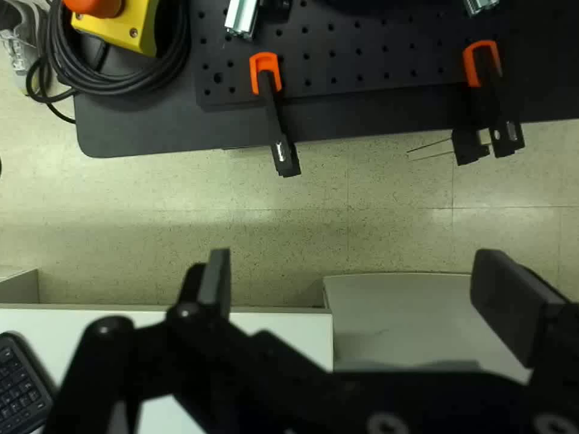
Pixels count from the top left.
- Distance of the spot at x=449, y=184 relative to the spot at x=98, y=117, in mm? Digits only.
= 1103
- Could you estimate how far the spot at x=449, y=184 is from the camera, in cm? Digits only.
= 137
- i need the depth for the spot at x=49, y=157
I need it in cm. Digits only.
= 150
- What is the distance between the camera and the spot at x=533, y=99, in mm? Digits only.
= 490
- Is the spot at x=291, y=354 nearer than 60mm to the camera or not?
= no
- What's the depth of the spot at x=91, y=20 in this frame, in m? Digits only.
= 0.46
